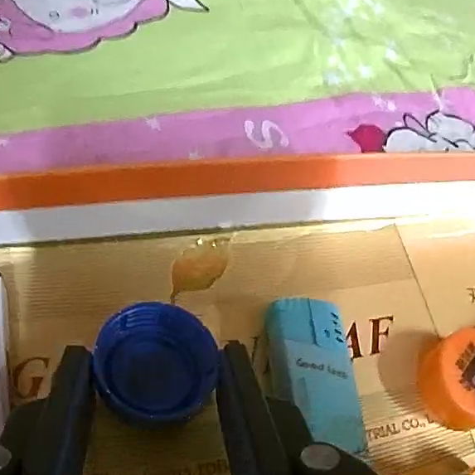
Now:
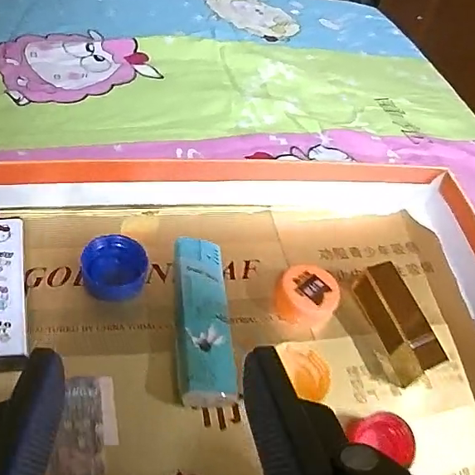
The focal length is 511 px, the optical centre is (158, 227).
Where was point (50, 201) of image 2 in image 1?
[50, 232]
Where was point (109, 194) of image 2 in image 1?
[146, 217]
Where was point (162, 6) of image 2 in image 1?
out of view
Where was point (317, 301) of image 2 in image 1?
out of view
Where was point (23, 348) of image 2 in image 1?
out of view
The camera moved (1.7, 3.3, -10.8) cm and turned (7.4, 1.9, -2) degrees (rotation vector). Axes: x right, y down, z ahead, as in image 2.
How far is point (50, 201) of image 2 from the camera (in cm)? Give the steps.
Same point in image 1: (50, 232)
Lens distortion: small
With the camera's turn undone = (50, 232) rotated by (-7.4, -1.9, 2) degrees = (30, 295)
Shift in y = 295 - 201 = 94 px
Pixels from centre = 295 - 227 = 68 px
Depth = (focal length · move down - pixels from centre · move ahead) / shift = (511 · 3.3 - 68 · (-10.8)) / 94 = (1686.3 - (-734.4)) / 94 = 2420.7 / 94 = 25.8 cm
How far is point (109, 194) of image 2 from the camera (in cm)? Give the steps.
Same point in image 1: (146, 217)
Lens distortion: small
With the camera's turn undone = (146, 217) rotated by (-7.4, -1.9, 2) degrees = (128, 283)
Shift in y = 283 - 194 = 89 px
Pixels from centre = 283 - 227 = 56 px
Depth = (focal length · move down - pixels from centre · move ahead) / shift = (511 · 3.3 - 56 · (-10.8)) / 89 = (1686.3 - (-604.8)) / 89 = 2291.1 / 89 = 25.7 cm
